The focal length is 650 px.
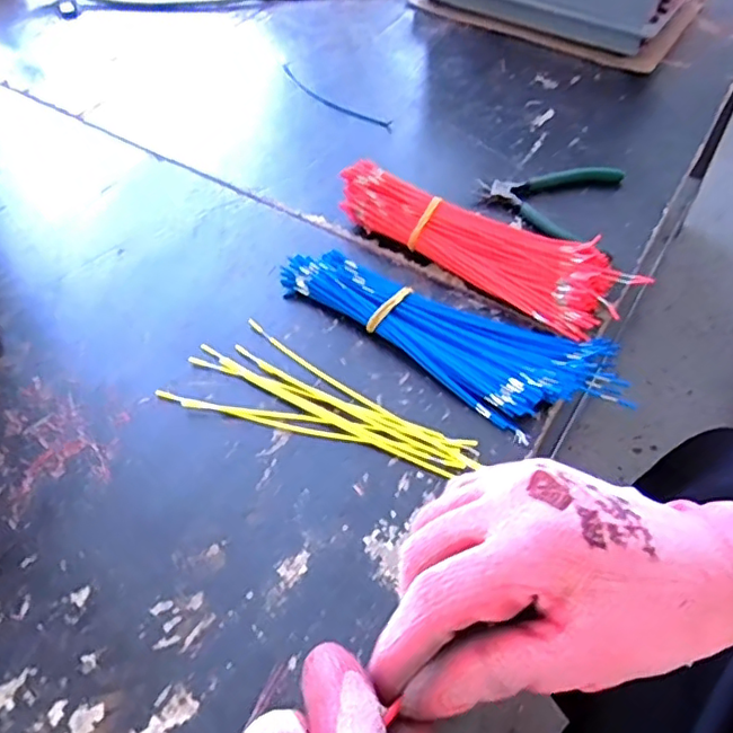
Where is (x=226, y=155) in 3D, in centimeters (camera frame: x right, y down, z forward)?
(-14.4, -22.0, 68.8)

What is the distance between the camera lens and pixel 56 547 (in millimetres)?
431

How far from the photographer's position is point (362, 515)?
431 mm

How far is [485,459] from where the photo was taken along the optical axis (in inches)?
17.81

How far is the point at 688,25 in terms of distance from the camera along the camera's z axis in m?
0.840

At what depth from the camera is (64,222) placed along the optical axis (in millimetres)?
626

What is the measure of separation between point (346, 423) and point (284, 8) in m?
0.675

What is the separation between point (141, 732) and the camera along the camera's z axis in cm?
36.0

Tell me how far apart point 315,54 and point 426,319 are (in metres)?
0.470

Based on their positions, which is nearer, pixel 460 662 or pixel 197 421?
pixel 460 662

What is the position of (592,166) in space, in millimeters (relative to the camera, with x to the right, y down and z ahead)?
(229, -202, 641)

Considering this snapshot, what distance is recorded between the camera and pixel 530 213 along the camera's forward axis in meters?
0.599

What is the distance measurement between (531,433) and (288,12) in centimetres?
69.8

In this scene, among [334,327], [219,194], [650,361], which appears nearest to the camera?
[334,327]

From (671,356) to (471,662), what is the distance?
1.128 metres

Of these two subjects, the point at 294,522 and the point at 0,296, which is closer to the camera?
the point at 294,522

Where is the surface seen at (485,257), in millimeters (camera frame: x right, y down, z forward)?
(101, -92, 543)

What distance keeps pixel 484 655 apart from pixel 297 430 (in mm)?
286

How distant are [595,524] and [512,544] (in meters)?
0.028

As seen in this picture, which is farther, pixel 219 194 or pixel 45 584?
pixel 219 194

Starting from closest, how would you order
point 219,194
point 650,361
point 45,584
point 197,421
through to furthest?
point 45,584, point 197,421, point 219,194, point 650,361

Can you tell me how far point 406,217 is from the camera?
0.568m

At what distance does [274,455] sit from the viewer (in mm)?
465
